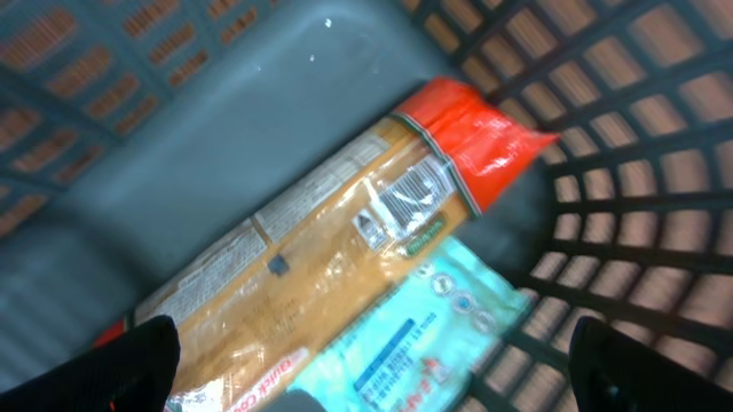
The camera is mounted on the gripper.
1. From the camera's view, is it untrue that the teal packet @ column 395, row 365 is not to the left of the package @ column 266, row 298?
No.
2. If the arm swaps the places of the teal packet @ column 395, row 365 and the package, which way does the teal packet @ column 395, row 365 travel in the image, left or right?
Left.
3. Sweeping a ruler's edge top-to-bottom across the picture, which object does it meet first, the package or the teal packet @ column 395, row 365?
The package.
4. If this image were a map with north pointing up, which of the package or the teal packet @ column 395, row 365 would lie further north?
The package.
